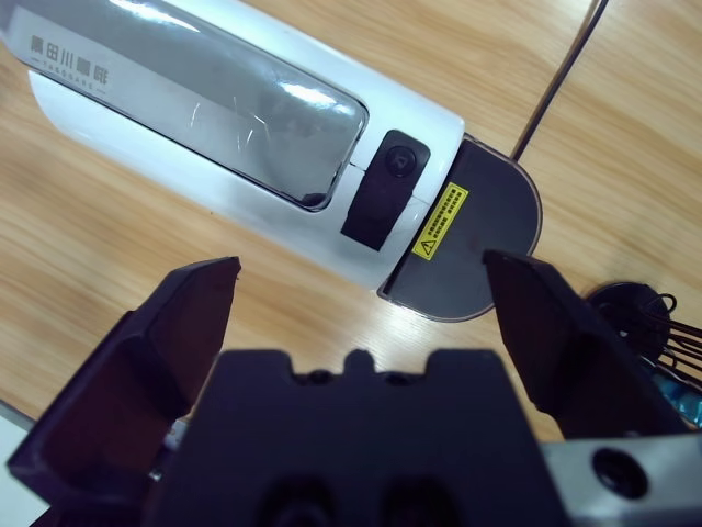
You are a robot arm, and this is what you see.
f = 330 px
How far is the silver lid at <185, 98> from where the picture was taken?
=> around 133 millimeters
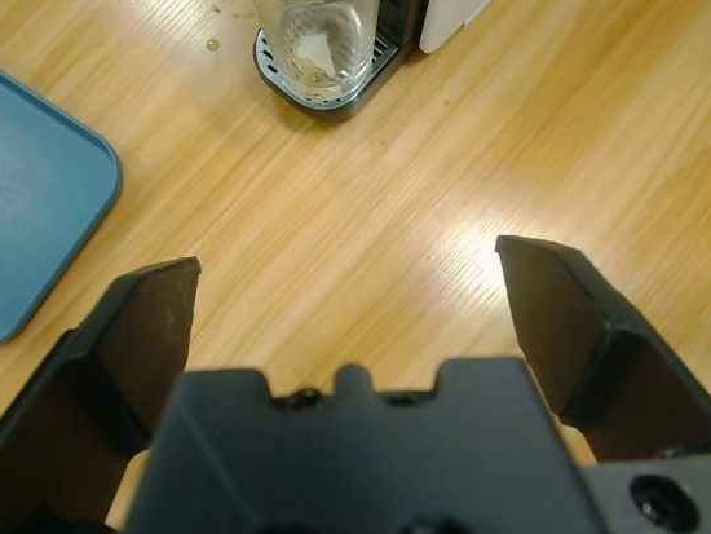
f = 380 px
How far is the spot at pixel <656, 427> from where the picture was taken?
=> around 67 millimeters
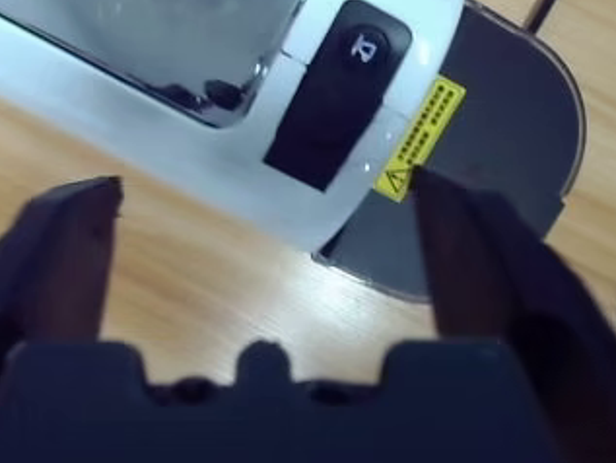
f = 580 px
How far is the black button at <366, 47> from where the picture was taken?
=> around 145 millimeters
